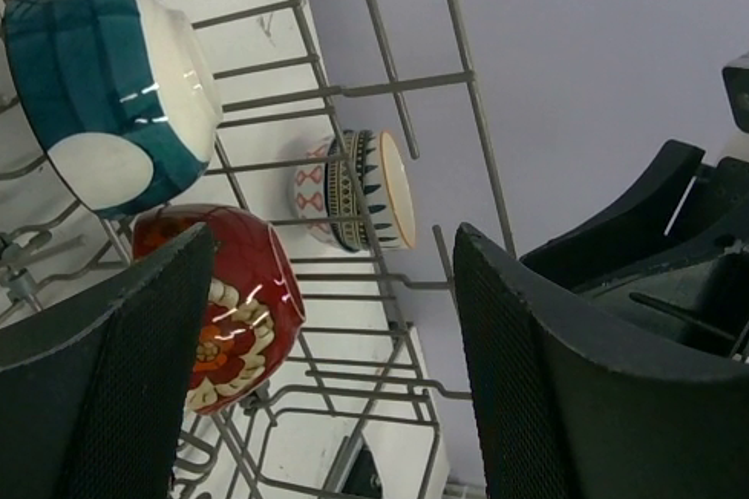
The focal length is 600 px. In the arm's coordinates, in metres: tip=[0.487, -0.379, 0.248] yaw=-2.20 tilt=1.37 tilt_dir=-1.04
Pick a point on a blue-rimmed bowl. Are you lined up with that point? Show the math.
Blue-rimmed bowl: pixel (112, 77)
Going straight down, the gripper lands: left of the image
Offset right in the image ≈ 0.023 m
Offset up in the image ≈ 0.079 m
Image right, in the arm's axes = (cos(yaw), sin(yaw)) = (cos(-2.20), sin(-2.20)) = (-0.589, -0.808)
Image up, in the arm's axes = (-sin(yaw), cos(yaw)) = (0.808, -0.589)
Move = offset right · image right + offset up · image up = 0.023 · (-0.589, -0.808) + 0.079 · (0.808, -0.589) = (0.050, -0.065) m
Target = tip + move = (0.487, -0.379) + (0.050, -0.065) = (0.537, -0.444) m
Distance to move = √(0.050² + (-0.065)²) = 0.082 m
Lined up (within 0.02 m)? 0.082 ≥ 0.02, so no
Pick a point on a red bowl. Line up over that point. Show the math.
Red bowl: pixel (255, 311)
Going straight down, the gripper lands: left of the image
Offset right in the image ≈ 0.121 m
Offset up in the image ≈ -0.007 m
Image right, in the arm's axes = (cos(yaw), sin(yaw)) = (cos(-2.20), sin(-2.20)) = (-0.589, -0.808)
Image up, in the arm's axes = (-sin(yaw), cos(yaw)) = (0.808, -0.589)
Move = offset right · image right + offset up · image up = 0.121 · (-0.589, -0.808) + (-0.007) · (0.808, -0.589) = (-0.077, -0.094) m
Target = tip + move = (0.487, -0.379) + (-0.077, -0.094) = (0.410, -0.473) m
Distance to move = √((-0.077)² + (-0.094)²) = 0.122 m
Lined up before the move (within 0.02 m)? 0.122 ≥ 0.02, so no
